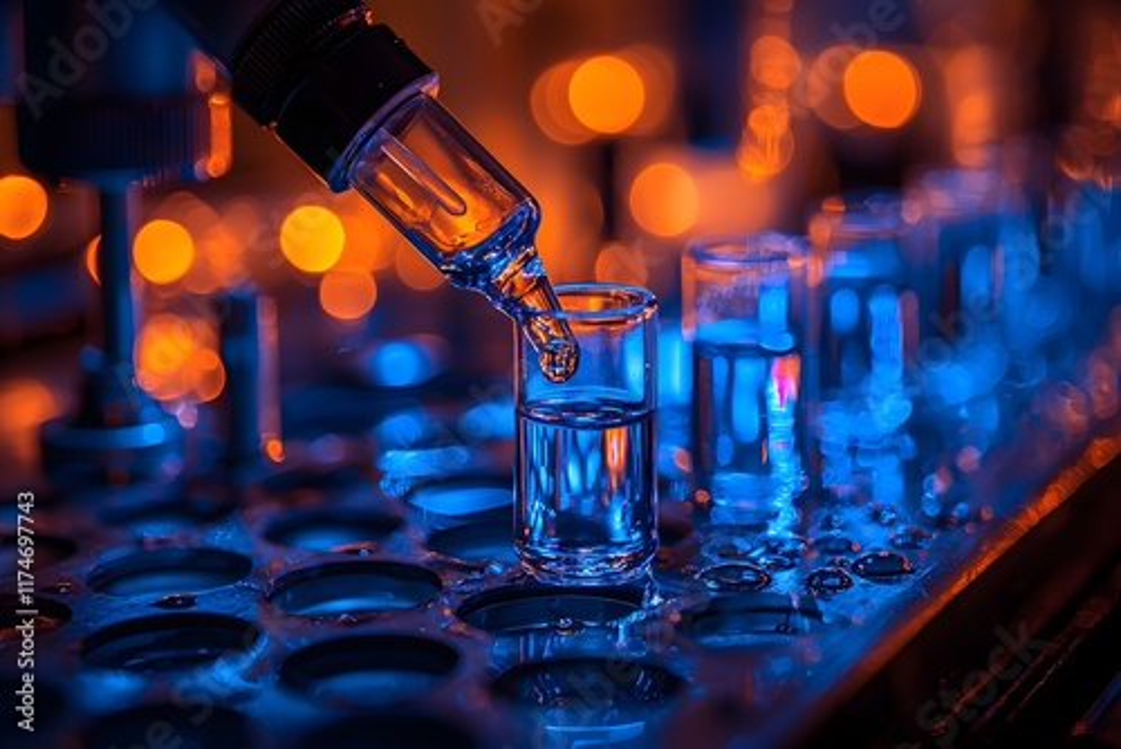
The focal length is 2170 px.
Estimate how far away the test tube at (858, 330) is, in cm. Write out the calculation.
Endpoints: (864, 196), (879, 503)
Actual size ~ 4.4 cm
Size in pixels = sqrt((879 - 864)**2 + (503 - 196)**2) = 307 px
Distance = focal length * actual size / size in pixels = 2170 * 4.4 / 307 = 31.1 cm
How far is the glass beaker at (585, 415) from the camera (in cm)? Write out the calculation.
Endpoints: (585, 282), (585, 584)
Actual size ~ 3.3 cm
Size in pixels = 584 - 282 = 302 px
Distance = focal length * actual size / size in pixels = 2170 * 3.3 / 302 = 23.7 cm
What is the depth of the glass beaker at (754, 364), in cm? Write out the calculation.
Endpoints: (745, 236), (745, 524)
Actual size ~ 3.6 cm
Size in pixels = 524 - 236 = 288 px
Distance = focal length * actual size / size in pixels = 2170 * 3.6 / 288 = 27.1 cm
